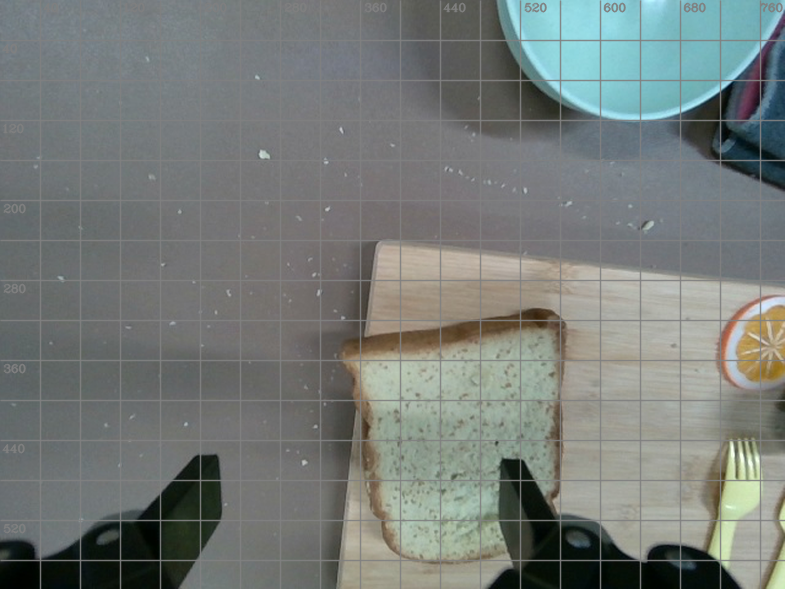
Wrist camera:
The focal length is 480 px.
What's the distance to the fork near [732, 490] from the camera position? 288 millimetres.
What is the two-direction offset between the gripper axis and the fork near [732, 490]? 219 millimetres right / 74 millimetres down.
